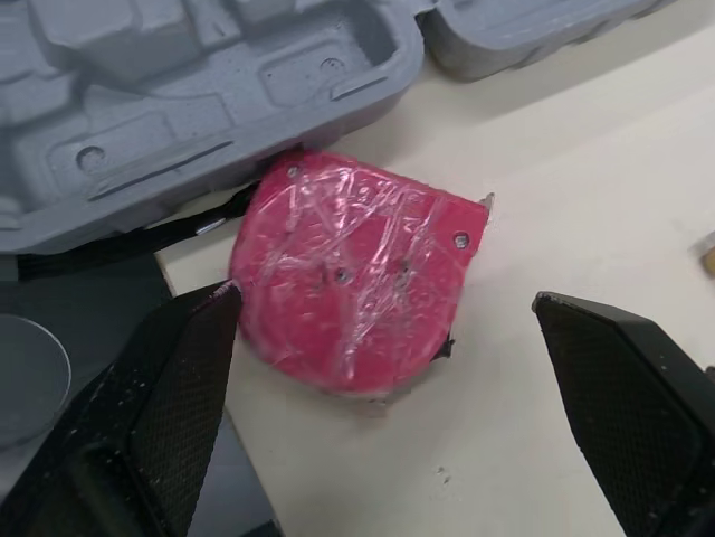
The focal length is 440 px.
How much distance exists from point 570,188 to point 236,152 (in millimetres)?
98

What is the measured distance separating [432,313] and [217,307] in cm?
5.0

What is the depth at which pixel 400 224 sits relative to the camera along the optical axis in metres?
0.108

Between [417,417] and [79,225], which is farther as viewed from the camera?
[417,417]

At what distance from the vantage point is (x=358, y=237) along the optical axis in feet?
0.349

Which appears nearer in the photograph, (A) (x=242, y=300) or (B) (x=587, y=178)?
(A) (x=242, y=300)

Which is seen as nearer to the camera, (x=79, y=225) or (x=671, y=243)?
(x=79, y=225)

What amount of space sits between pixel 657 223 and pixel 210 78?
139 mm

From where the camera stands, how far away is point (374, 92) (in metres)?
0.108

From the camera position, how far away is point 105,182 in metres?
0.096

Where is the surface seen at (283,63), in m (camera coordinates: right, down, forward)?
(-0.021, -0.059, 0.122)

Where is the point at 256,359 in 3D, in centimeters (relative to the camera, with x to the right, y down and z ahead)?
(-2.6, 2.2, 11.2)

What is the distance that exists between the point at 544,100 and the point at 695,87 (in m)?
0.055

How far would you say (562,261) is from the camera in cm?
12.6

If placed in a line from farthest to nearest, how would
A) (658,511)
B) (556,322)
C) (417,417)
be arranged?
1. (417,417)
2. (556,322)
3. (658,511)

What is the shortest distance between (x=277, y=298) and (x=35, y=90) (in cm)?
7.8

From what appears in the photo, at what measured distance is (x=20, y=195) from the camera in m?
0.105

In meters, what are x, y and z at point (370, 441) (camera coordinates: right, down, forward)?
(0.003, 0.043, 0.113)

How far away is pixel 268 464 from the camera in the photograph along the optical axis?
109 mm

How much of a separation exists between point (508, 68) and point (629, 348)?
10.2 centimetres

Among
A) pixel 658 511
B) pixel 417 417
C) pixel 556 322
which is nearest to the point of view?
pixel 658 511

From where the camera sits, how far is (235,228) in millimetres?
119

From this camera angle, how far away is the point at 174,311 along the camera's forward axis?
7.6cm
